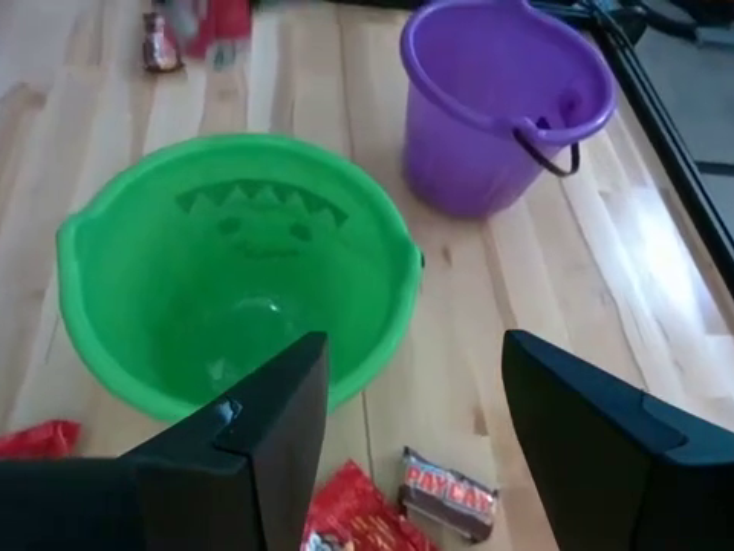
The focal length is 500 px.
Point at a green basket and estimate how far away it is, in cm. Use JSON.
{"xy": [236, 250], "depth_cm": 34.3}
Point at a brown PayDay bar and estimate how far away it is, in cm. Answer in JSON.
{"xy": [442, 495], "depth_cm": 30.7}
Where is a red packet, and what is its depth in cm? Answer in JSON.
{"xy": [45, 441], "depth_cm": 29.1}
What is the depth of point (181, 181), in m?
0.29
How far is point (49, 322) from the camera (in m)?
0.34
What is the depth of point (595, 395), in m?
0.07
